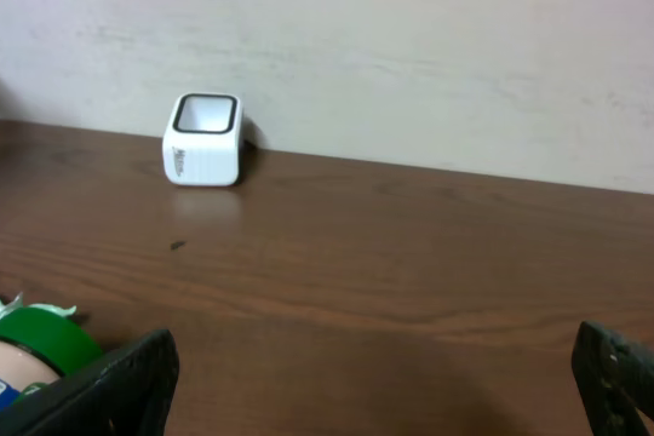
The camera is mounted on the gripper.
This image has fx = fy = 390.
(1) How far should the jaws open to grab the white barcode scanner? Measure in cm.
Solution: 8.6 cm
(2) From the camera, how far is the white barcode scanner? Measure in cm.
Solution: 46.8 cm
(3) Give the 3D distance separating the green Knorr lid at <30, 327> and the white barcode scanner at <200, 141>. Measure in cm.
Solution: 29.6 cm
